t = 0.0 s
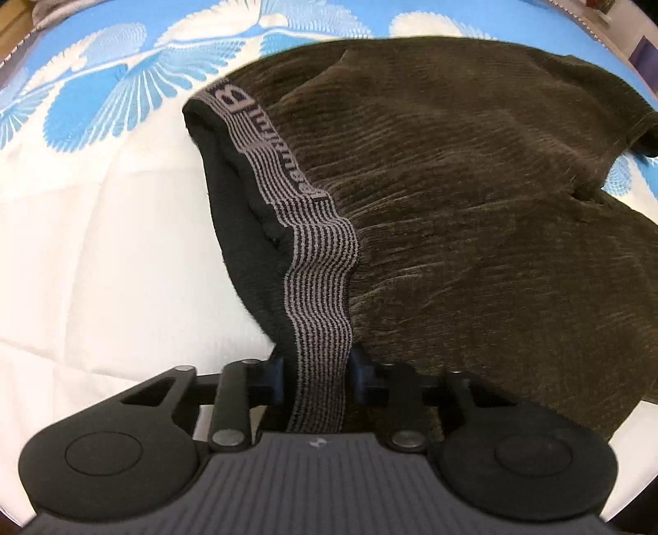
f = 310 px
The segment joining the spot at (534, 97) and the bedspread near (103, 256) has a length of 48.5 centimeters.
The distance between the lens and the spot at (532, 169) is 20.9 centimeters.
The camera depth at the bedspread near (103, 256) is 19.0 centimeters.
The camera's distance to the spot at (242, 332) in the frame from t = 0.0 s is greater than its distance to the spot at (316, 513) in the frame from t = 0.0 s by 14.5 centimeters.
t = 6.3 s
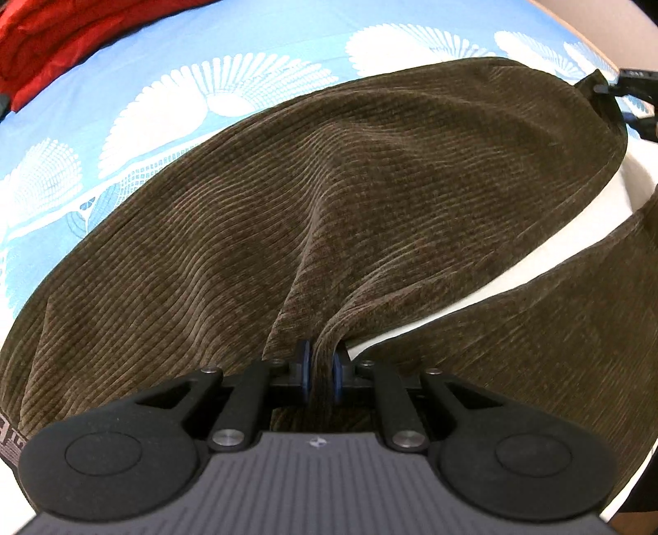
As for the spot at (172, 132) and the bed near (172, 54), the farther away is the bed near (172, 54).
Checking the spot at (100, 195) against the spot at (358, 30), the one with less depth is the spot at (100, 195).
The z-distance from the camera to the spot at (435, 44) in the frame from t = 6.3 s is 32.1 centimeters.
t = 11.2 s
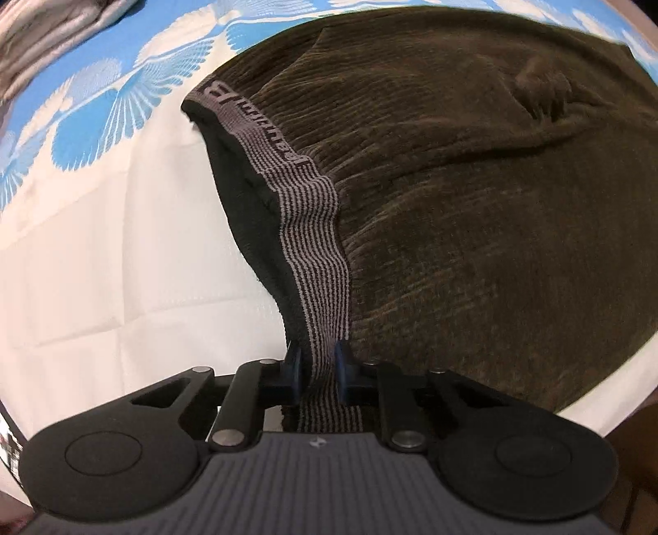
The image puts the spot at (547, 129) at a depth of 19.3 centimeters.
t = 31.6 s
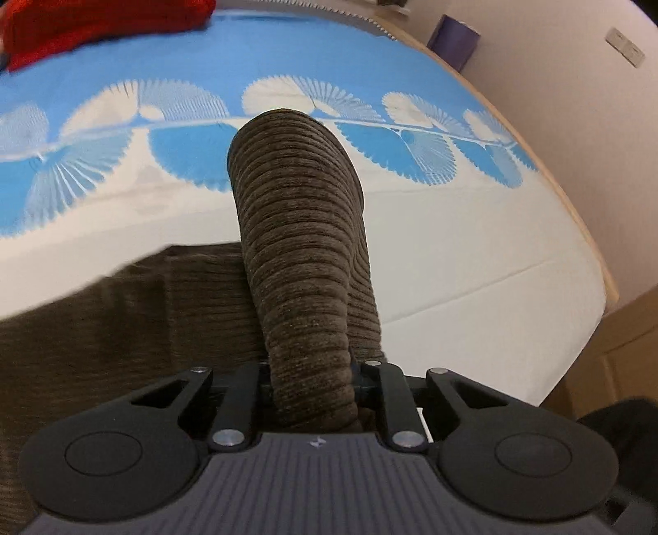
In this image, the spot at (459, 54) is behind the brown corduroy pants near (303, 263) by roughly 92.3 centimeters.
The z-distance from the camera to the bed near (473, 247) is 43.8 centimeters.
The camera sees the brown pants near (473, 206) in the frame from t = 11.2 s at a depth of 18.8 centimeters.
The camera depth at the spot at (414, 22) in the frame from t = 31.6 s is 108.1 centimeters.
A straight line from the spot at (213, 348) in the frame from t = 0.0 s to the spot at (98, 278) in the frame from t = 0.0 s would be 10.8 centimeters long.
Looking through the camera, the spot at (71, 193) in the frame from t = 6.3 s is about 23.0 centimeters away.
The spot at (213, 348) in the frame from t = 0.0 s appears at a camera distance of 18.0 centimeters.
